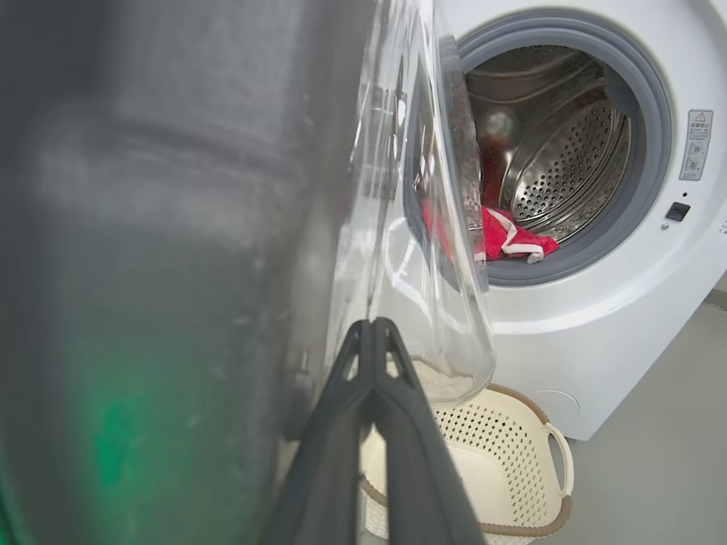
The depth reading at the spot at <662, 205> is 42.1cm.
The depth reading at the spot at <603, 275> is 48.5cm.
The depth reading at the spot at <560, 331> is 52.6cm.
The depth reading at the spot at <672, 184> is 40.6cm.
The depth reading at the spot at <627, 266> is 47.0cm.
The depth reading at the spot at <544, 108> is 66.2cm.
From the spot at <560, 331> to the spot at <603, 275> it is 10.0cm.
